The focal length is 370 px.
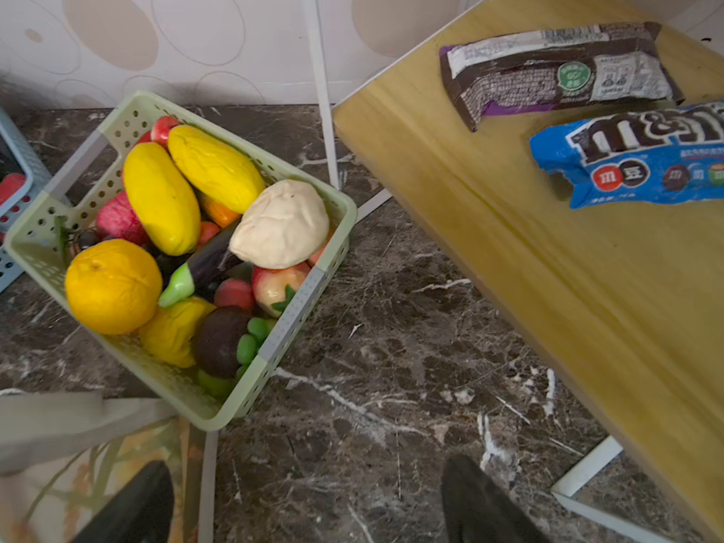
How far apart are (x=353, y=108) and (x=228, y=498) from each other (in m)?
0.319

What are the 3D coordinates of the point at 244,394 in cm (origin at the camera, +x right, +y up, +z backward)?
(-8.9, -8.6, -26.6)

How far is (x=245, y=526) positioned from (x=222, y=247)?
0.751ft

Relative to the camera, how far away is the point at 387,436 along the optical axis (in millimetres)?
332

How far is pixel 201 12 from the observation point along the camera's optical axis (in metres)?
0.379

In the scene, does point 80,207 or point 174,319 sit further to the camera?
point 80,207

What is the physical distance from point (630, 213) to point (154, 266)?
12.73 inches

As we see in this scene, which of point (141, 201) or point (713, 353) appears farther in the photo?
point (141, 201)

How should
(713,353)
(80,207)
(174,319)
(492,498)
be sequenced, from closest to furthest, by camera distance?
(492,498) → (713,353) → (174,319) → (80,207)

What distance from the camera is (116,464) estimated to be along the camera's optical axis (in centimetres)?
20.9

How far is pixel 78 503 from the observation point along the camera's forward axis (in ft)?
0.564

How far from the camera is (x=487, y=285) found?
206 millimetres

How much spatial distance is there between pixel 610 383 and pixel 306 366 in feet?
0.781

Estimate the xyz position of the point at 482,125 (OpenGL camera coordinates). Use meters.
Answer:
(0.071, 0.084, -0.238)

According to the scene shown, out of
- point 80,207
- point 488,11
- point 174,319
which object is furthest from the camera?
point 80,207

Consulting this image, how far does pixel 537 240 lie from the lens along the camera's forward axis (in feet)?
0.698

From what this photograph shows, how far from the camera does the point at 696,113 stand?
0.693ft

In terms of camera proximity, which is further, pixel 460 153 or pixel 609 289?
pixel 460 153

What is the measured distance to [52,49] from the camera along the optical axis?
16.23 inches

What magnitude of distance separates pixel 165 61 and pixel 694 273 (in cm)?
52.8

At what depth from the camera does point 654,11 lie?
1.237 ft

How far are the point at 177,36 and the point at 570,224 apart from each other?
443 millimetres

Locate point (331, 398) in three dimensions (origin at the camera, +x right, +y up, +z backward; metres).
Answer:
(-0.030, -0.111, -0.343)
